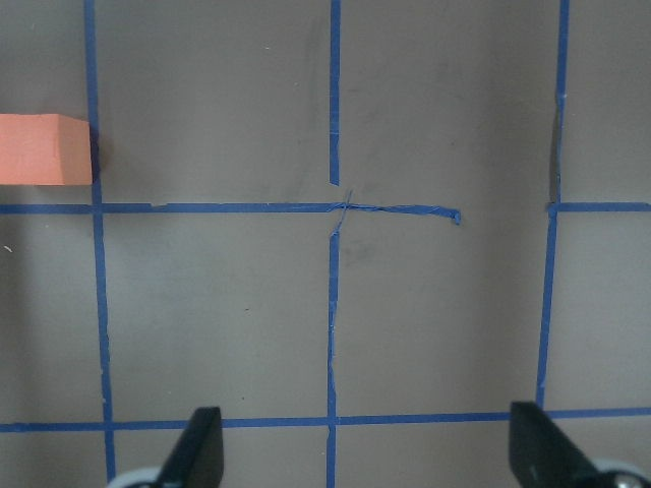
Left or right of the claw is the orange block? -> left
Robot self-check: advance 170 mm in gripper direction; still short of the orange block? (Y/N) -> Y
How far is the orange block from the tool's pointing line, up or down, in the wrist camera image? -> up 117 mm
